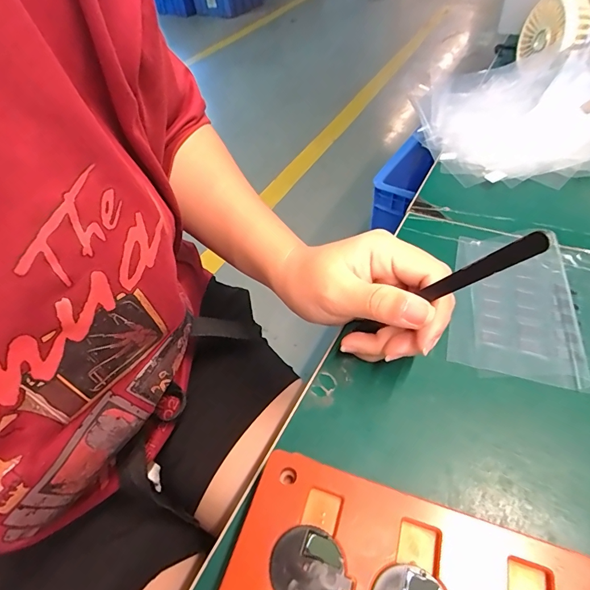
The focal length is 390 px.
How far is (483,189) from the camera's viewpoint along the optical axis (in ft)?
1.153

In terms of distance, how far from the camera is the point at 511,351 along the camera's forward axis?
0.241 meters

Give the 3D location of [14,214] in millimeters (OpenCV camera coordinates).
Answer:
(-110, -32, 147)

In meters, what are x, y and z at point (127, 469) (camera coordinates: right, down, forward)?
(-0.125, 0.129, 0.284)

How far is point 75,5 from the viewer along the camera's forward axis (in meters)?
0.153

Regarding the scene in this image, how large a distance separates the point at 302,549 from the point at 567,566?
101 mm

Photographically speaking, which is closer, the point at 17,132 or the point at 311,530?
the point at 17,132

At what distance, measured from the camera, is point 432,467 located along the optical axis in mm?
201

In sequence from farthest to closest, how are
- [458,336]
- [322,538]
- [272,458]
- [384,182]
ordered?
1. [384,182]
2. [458,336]
3. [272,458]
4. [322,538]

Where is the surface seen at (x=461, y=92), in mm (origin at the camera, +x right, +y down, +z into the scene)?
(187, -228, 440)

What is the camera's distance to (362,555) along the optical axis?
0.157 m

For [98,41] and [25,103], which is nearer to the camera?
[25,103]

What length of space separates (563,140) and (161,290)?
0.346 m

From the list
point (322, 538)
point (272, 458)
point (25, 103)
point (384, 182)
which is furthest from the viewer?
point (384, 182)

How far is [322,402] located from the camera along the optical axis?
224 mm

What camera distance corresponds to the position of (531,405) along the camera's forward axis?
8.64 inches

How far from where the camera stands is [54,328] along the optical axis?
17.2cm

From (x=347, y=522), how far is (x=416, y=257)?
0.126m

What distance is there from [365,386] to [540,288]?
0.147 metres

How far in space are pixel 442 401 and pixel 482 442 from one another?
27mm

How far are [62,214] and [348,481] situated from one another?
0.556ft

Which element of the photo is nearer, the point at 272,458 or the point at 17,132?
the point at 17,132

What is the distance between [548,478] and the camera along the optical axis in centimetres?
19.5
